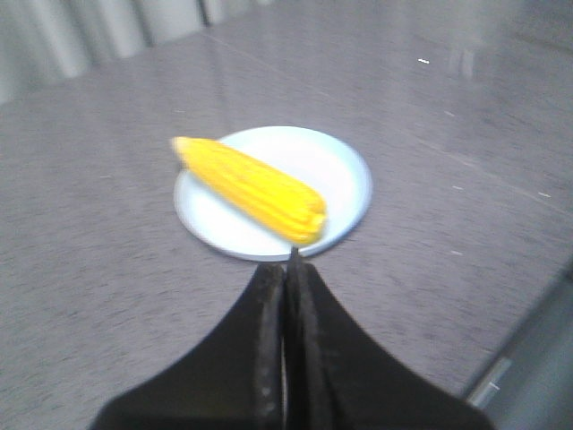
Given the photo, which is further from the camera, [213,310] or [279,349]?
[213,310]

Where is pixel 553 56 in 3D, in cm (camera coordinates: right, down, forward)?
(35.9, -18.6, 59.6)

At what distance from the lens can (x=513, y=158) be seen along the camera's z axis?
1.487ft

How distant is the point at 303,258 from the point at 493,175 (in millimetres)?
212

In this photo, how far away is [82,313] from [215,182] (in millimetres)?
154

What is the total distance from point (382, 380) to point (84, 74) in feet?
2.34

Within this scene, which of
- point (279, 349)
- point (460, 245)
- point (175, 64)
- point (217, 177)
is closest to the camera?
point (279, 349)

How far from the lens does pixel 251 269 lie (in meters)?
0.37

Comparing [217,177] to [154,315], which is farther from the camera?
[217,177]

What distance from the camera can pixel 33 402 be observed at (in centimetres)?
30.3

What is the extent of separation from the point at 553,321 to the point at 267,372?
1.160 ft

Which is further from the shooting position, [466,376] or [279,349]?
[466,376]

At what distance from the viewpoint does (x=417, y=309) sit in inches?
13.14

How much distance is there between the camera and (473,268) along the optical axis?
1.174ft

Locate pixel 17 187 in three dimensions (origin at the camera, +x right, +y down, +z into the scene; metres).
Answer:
(-0.292, -0.008, 0.479)

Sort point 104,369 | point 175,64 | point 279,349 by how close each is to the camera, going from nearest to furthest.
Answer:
point 279,349, point 104,369, point 175,64

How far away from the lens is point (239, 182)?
39.1 cm

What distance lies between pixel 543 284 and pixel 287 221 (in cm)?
20.4

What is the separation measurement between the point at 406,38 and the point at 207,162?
419 mm

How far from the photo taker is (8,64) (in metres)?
0.61

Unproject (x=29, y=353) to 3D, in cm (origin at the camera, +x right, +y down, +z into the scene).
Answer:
(-19.3, 11.8, 33.1)

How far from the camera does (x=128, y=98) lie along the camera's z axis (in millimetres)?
605

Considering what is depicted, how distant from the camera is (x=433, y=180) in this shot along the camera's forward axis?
0.44 m
